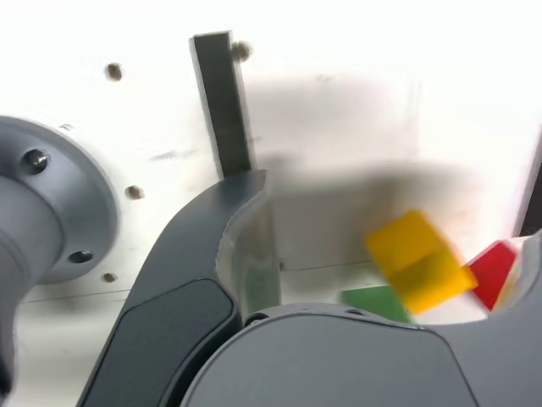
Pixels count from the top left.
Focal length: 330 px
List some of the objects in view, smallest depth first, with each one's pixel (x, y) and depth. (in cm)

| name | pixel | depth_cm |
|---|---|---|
| dark metal bar | [218, 79] | 16.7 |
| yellow block | [416, 260] | 18.9 |
| dark metal bar | [529, 221] | 21.9 |
| red block | [492, 267] | 22.3 |
| green block | [383, 301] | 22.7 |

